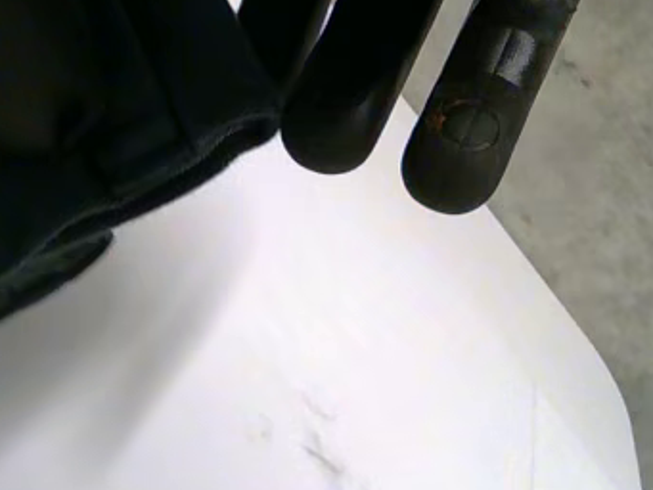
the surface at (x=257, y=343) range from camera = 10.2in
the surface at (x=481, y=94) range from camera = 4.5in
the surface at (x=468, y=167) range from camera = 4.5in
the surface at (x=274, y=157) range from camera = 13.6in
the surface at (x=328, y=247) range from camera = 13.4in
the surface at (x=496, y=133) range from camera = 4.5in
